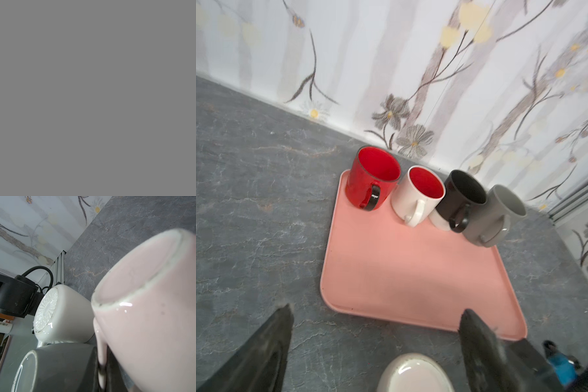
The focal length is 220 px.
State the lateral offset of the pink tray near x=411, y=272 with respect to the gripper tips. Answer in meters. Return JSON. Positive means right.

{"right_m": 0.066}

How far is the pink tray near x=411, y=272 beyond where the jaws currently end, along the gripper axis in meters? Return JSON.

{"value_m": 0.222}

